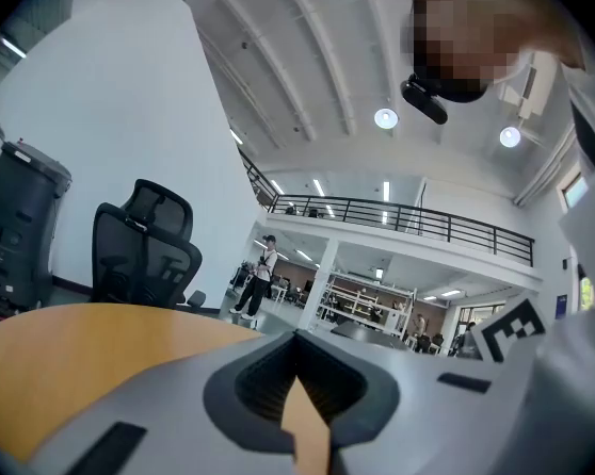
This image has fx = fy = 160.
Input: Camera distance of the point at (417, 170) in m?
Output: 4.36 m from the camera.
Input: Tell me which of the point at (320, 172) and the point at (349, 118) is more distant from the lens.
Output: The point at (320, 172) sits farther back.
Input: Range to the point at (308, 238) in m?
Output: Maybe 5.25 m.
